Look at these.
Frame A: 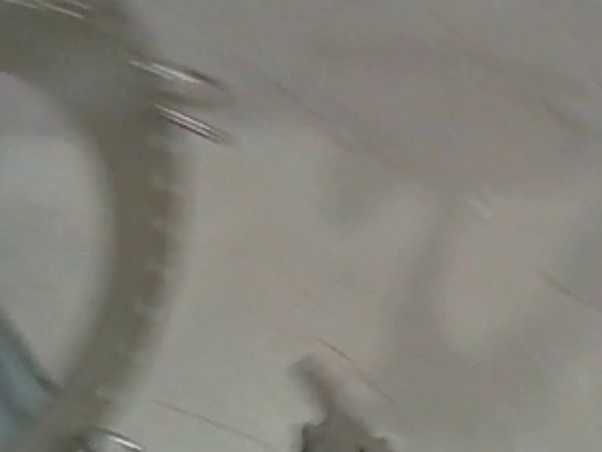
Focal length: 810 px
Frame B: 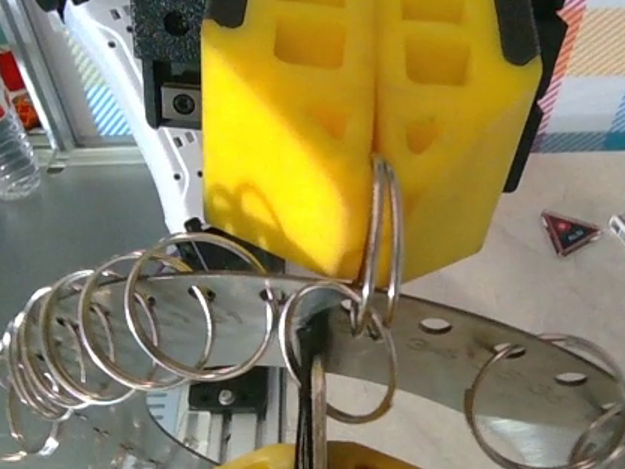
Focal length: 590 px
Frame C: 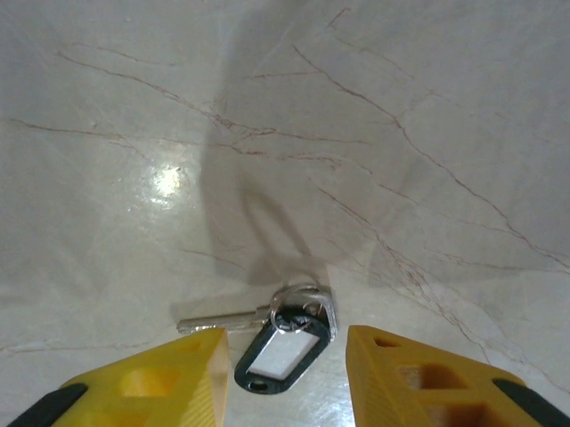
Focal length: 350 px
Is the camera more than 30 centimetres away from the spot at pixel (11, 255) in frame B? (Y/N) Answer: Y
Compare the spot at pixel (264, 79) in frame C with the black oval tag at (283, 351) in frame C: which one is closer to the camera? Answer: the spot at pixel (264, 79) in frame C
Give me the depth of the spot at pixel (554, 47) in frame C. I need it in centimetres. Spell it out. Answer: seven centimetres
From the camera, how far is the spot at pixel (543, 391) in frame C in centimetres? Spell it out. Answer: thirteen centimetres
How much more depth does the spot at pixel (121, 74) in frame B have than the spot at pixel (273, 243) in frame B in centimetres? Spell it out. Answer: thirty-five centimetres
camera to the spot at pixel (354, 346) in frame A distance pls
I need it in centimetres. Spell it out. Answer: twenty-seven centimetres
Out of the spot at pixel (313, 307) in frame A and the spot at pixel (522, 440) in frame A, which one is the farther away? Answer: the spot at pixel (313, 307) in frame A
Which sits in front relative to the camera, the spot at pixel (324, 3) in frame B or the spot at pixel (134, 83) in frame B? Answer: the spot at pixel (324, 3) in frame B
